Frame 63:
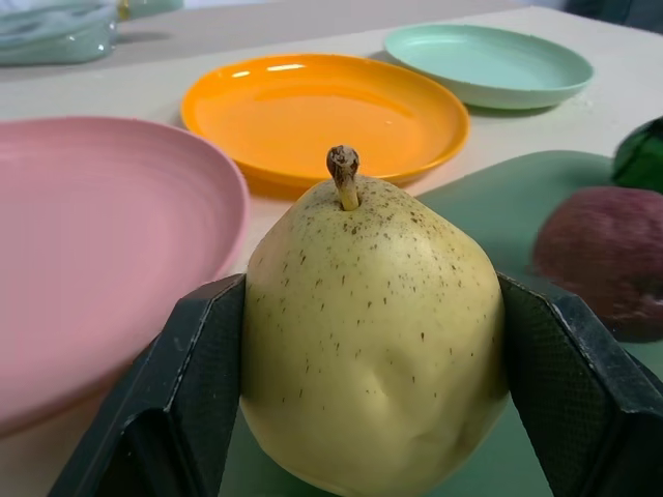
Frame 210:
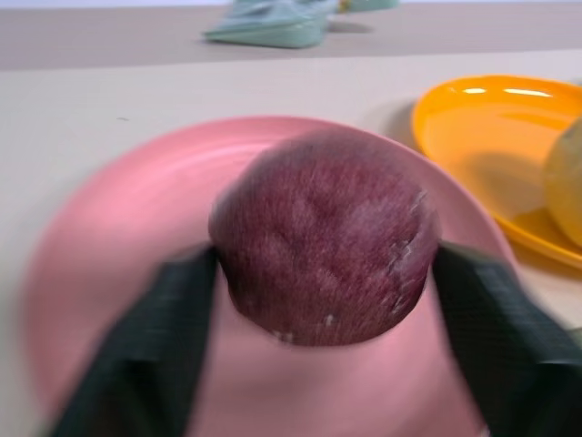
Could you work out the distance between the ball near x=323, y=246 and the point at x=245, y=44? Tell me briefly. 34.4 cm or so.
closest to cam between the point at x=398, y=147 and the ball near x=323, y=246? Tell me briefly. The ball near x=323, y=246 is closer.
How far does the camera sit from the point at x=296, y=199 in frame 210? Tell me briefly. I'd estimate 8.6 cm.
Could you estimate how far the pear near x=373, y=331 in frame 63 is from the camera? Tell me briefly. Maybe 7.3 cm.
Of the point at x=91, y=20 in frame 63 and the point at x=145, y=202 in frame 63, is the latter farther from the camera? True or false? False.
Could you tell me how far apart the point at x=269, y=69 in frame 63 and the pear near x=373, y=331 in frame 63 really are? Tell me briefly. Around 31.6 cm, point to point.
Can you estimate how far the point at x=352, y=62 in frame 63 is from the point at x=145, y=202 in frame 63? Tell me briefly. Best guess: 23.0 cm.
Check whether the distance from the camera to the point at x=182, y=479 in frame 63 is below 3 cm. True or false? False.
